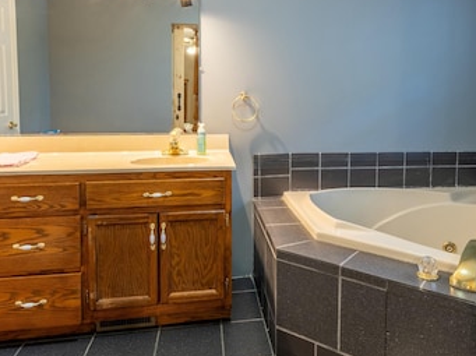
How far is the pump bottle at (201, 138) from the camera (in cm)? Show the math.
Opposite edges: (201, 122), (201, 155)
Physical size ≈ 19.3 cm
Size in pixels = 155 - 122 = 33 px
Focal length ≈ 380 px
Depth = focal length · physical size / size in pixels = 380 · 19.3 / 33 = 222.2 cm
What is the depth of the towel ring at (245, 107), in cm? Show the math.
Opposite edges: (245, 91), (245, 123)
Physical size ≈ 19.8 cm
Size in pixels = 123 - 91 = 32 px
Depth = focal length · physical size / size in pixels = 380 · 19.8 / 32 = 235.1 cm
